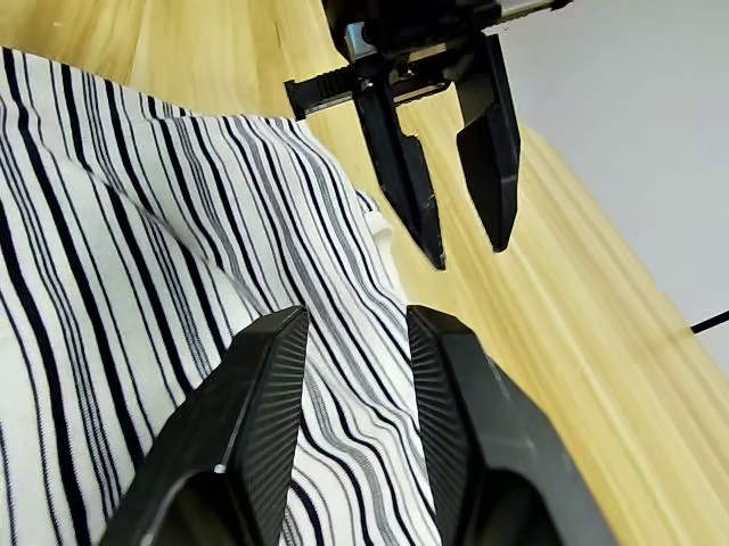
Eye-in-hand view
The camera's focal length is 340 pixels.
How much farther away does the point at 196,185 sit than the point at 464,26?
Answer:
Roughly 5.1 cm
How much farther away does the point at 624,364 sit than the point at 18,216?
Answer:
Roughly 25.7 cm
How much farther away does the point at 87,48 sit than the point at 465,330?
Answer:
Roughly 12.6 cm
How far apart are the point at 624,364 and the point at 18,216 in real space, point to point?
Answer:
Roughly 50.7 cm
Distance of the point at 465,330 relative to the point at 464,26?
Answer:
Roughly 13.2 cm
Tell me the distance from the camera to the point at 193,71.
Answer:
Roughly 24.9 cm
